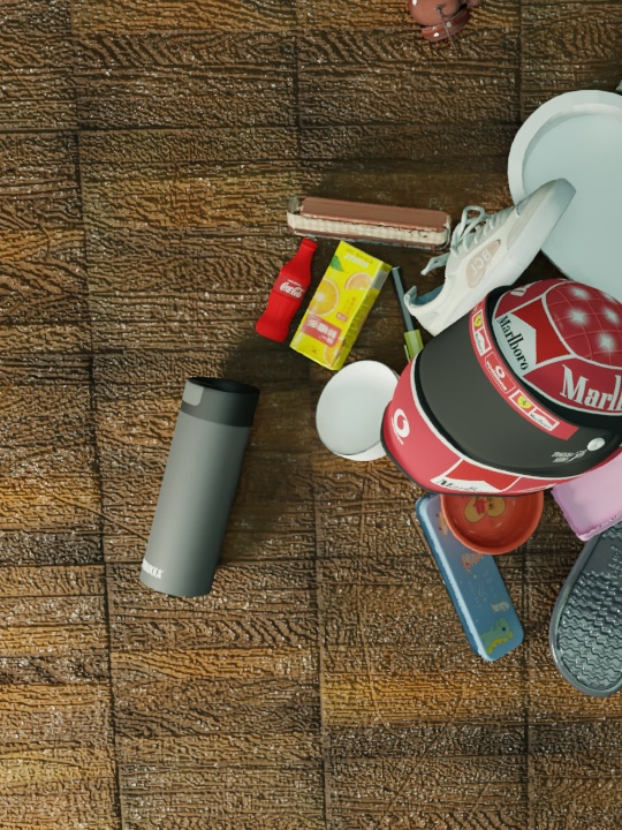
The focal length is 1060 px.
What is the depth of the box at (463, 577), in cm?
123.3
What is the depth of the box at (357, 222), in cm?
119.7
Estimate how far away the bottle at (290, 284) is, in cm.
119.9
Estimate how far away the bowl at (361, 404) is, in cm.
119.3
